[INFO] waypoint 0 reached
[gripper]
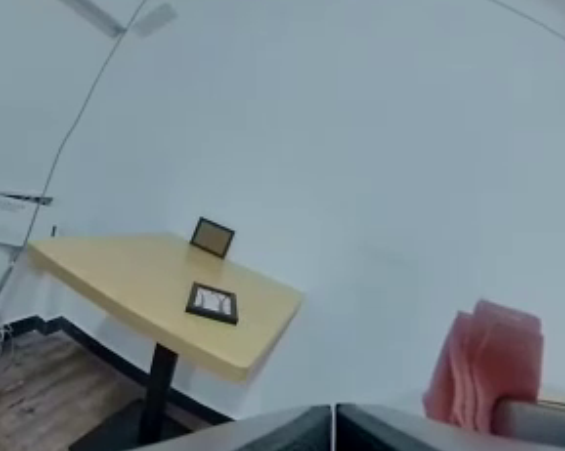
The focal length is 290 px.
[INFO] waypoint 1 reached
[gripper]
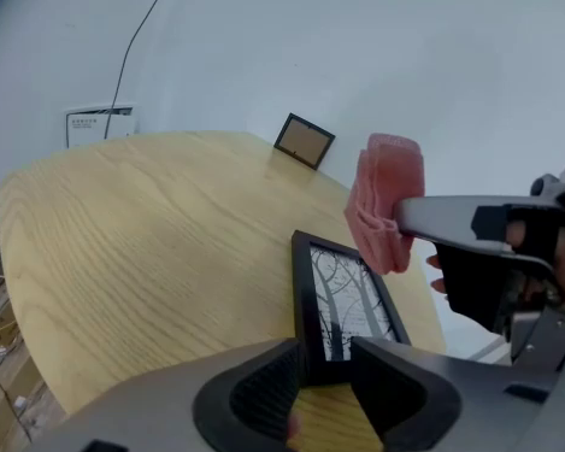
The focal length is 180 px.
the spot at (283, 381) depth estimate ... 70 millimeters
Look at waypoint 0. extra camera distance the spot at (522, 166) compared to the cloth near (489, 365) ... 758 millimeters
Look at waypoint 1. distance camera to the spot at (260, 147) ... 486 millimeters
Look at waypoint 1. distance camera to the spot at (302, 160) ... 528 millimeters
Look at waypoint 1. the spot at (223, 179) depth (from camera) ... 274 millimeters
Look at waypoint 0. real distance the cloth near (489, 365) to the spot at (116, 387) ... 1484 millimeters
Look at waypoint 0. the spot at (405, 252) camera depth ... 963 millimeters
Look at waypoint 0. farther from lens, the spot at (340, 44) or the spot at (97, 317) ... the spot at (97, 317)
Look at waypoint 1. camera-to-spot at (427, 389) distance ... 30 millimeters
